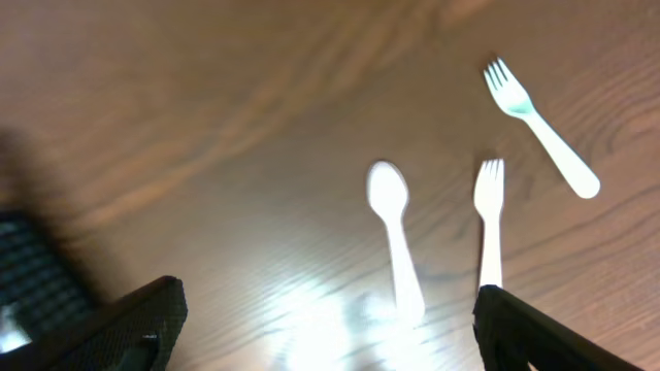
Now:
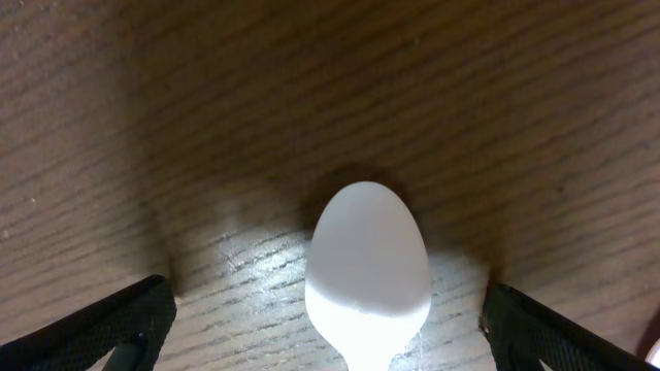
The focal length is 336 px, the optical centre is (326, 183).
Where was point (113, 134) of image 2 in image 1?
[310, 164]
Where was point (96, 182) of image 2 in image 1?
[304, 180]
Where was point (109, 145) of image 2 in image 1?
[309, 168]
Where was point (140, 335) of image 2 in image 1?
on the gripper
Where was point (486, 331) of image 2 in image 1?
on the gripper
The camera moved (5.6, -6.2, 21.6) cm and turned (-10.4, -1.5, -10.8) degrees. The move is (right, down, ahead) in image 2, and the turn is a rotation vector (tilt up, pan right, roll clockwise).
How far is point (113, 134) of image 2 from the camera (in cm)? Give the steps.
Match in image 1: (310, 164)
Lens distortion: small
Corrected for the turn = (310, 164) rotated by (10.4, 1.5, 10.8) degrees = (328, 100)
Disparity in x = 328 - 113 = 215 px
Pixels from centre = 328 - 326 = 2 px
Depth = (focal length · move right - pixels from centre · move ahead) / disparity = (336 · 5.6 - 2 · 21.6) / 215 = (1881.6 - 43.2) / 215 = 1838.4 / 215 = 8.6 cm
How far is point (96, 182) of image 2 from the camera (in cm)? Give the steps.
Match in image 1: (304, 180)
Lens distortion: small
Corrected for the turn = (304, 180) rotated by (10.4, 1.5, 10.8) degrees = (319, 115)
Disparity in x = 319 - 96 = 223 px
Pixels from centre = 319 - 326 = -7 px
Depth = (focal length · move right - pixels from centre · move ahead) / disparity = (336 · 5.6 - (-7) · 21.6) / 223 = (1881.6 - (-151.2)) / 223 = 2032.8 / 223 = 9.1 cm
